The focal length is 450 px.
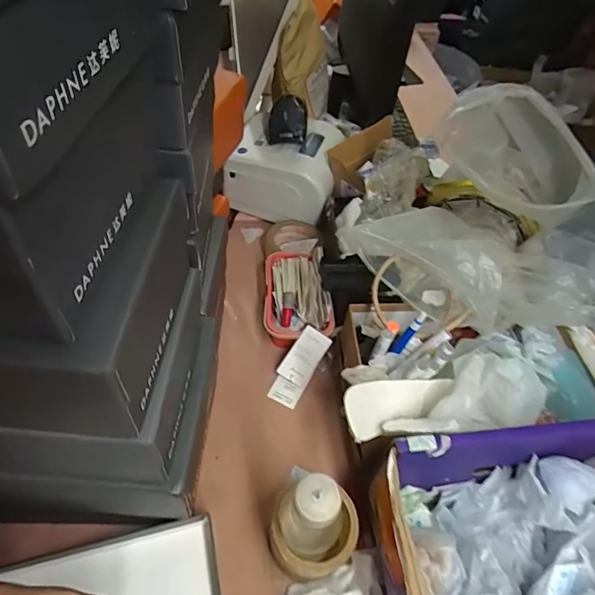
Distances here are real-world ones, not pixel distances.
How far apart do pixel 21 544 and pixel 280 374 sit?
0.357m

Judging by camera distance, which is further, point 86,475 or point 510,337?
point 510,337

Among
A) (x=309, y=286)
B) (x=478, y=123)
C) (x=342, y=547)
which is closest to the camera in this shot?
(x=342, y=547)

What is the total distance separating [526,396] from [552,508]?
0.441 ft

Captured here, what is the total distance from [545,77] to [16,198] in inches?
90.85

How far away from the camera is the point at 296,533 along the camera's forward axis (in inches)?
17.50

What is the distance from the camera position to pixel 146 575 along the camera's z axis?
49.5cm

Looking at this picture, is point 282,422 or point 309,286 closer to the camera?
point 282,422

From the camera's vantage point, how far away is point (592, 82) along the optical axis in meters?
1.857

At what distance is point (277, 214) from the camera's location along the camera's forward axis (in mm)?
854

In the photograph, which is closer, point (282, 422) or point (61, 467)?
point (61, 467)

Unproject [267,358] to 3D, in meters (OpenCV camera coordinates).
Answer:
(-0.044, 0.090, 0.665)

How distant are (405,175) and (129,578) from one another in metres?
0.667

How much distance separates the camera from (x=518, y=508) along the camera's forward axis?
0.498m

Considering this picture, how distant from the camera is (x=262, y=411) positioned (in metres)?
0.621

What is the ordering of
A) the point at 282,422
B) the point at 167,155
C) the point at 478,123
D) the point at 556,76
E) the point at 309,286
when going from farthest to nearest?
the point at 556,76 > the point at 309,286 > the point at 282,422 > the point at 478,123 > the point at 167,155

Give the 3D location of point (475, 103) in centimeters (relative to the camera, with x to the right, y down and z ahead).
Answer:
(20.5, -22.3, 51.7)

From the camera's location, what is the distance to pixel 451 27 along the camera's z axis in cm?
202.2

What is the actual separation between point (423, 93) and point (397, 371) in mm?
1018

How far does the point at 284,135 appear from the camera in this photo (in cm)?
76.5

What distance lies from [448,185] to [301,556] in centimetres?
54.5

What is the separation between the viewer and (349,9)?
1.012m

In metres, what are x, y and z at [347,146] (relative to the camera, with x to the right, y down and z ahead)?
(0.090, -0.272, 0.810)
